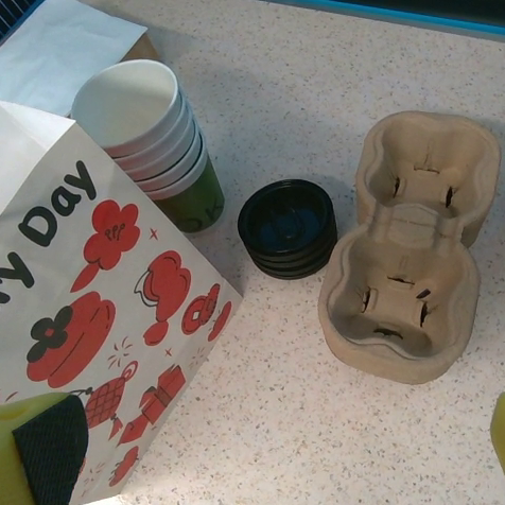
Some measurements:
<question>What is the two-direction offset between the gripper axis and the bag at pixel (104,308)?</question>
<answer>Left: 10.4 centimetres and down: 6.0 centimetres</answer>
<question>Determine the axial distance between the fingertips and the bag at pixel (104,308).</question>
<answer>13.5 centimetres</answer>
